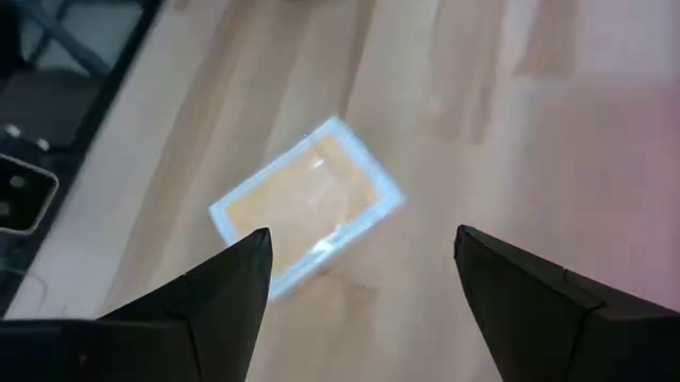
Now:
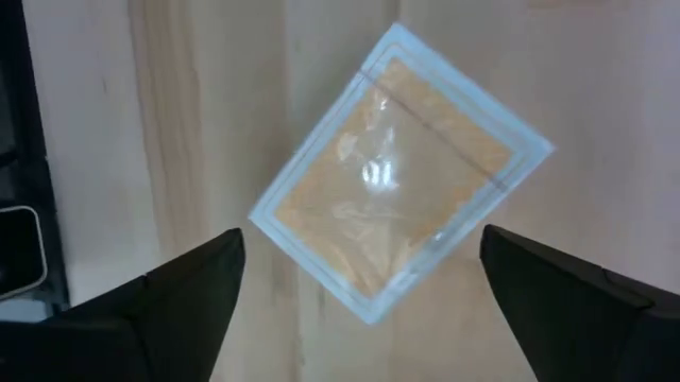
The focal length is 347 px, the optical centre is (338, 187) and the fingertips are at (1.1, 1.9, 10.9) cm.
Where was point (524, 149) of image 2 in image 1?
[390, 194]
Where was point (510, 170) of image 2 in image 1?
[381, 205]
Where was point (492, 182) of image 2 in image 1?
[369, 211]
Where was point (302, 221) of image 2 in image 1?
[243, 217]
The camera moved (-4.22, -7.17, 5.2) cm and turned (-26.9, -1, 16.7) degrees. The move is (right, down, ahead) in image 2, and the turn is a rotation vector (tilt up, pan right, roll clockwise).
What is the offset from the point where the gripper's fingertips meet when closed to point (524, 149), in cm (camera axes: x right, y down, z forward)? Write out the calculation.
Same point in image 1: (390, 194)
Lens distortion: small
Without the rotation = (390, 194) rotated by (26.9, 1, -16.7) degrees = (377, 3)
Disparity in x = 377 - 524 = -147 px
Pixels from centre = 377 - 338 = 39 px
Depth = (focal length * move right - pixels from centre * move ahead) / disparity = (347 * (-4.22) - 39 * 5.2) / (-147) = (-1464.34 - 202.8) / (-147) = -1667.14 / (-147) = 11.3 cm
Right of the camera = (x - centre x) * depth / focal length = (524 - 338) * 11.3 / 347 = 6.1 cm
Down from the camera = (y - centre y) * depth / focal length = (149 - 187) * 11.3 / 347 = -1.2 cm
Offset = (right, down, depth) - fingertips = (6.1, -1.2, 11.3) - (1.1, 1.9, 10.9) = (5.0, -3.1, 0.4) cm
If I closed now, would that point be between the fingertips? no
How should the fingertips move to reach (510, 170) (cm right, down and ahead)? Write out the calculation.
Same point in image 1: (381, 205)
Lens distortion: small
Without the rotation = (381, 205) rotated by (26.9, 1, -16.7) degrees = (370, 19)
Disparity in y = 19 - 170 = -151 px
Pixels from centre = 19 - 187 = -168 px
Depth = (focal length * move down - pixels from centre * move ahead) / disparity = (347 * (-7.17) - (-168) * 5.2) / (-151) = (-2487.99 - (-873.6)) / (-151) = -1614.39 / (-151) = 10.7 cm
Right of the camera = (x - centre x) * depth / focal length = (510 - 338) * 10.7 / 347 = 5.3 cm
Down from the camera = (y - centre y) * depth / focal length = (170 - 187) * 10.7 / 347 = -0.5 cm
Offset = (right, down, depth) - fingertips = (5.3, -0.5, 10.7) - (1.1, 1.9, 10.9) = (4.2, -2.4, -0.2) cm
If I closed now, would that point be between the fingertips? no
